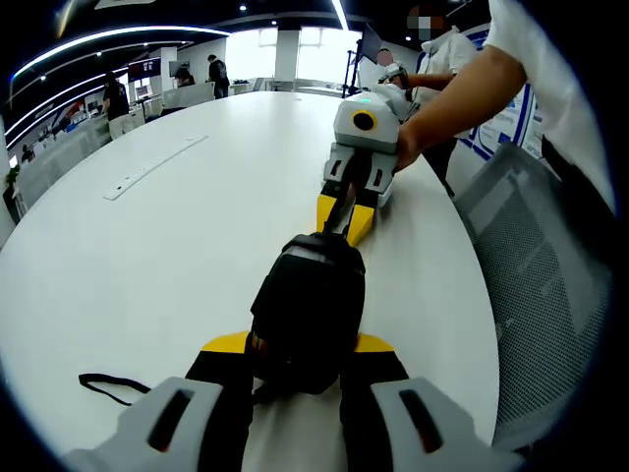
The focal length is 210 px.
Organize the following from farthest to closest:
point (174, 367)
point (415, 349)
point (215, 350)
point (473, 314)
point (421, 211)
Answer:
point (421, 211) > point (473, 314) > point (415, 349) > point (174, 367) > point (215, 350)

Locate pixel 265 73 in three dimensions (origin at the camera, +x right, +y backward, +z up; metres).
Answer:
(-1.049, -4.048, 4.342)

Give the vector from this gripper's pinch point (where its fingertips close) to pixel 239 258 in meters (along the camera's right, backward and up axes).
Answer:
(-0.065, -0.069, 0.042)

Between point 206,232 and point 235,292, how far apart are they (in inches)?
3.25

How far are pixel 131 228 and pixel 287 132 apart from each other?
1.387 ft

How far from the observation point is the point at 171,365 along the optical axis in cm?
10.6

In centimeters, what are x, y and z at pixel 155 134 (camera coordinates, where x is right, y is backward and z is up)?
(-50.3, -49.1, 35.4)

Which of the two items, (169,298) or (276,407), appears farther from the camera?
(169,298)

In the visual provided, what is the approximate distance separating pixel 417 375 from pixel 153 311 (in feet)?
0.718

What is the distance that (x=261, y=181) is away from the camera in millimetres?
286

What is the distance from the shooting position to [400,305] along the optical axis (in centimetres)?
16.5

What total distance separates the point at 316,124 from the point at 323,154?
272mm

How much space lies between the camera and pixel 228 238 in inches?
7.89

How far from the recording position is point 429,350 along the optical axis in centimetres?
13.3

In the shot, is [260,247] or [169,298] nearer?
[169,298]

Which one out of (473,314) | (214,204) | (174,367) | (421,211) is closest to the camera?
(174,367)

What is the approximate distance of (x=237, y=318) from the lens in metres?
0.144

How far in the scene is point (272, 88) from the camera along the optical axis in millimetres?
4286

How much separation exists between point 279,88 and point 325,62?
139.1cm

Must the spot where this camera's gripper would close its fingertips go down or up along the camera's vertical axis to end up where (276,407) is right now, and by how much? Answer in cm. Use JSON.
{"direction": "down", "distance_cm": 4.9}

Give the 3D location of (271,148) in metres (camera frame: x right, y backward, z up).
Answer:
(-0.068, -0.382, 0.181)

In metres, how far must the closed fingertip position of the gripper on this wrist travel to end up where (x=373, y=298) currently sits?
0.077

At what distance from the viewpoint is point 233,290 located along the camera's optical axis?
6.30 inches

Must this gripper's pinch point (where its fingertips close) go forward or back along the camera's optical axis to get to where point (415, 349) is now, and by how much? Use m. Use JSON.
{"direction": "forward", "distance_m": 0.019}

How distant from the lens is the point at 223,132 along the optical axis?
0.461 metres

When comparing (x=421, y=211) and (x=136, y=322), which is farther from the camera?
(x=421, y=211)

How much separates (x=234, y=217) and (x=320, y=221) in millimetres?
98
